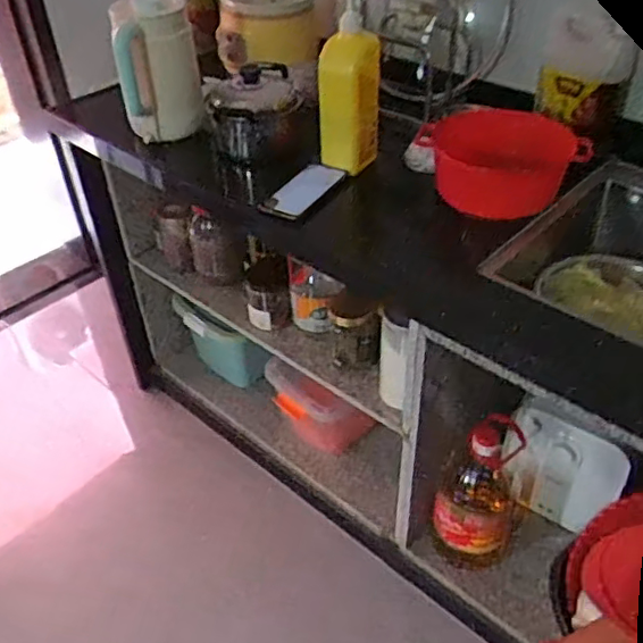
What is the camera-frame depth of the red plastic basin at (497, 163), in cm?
105.4
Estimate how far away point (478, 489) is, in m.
1.232
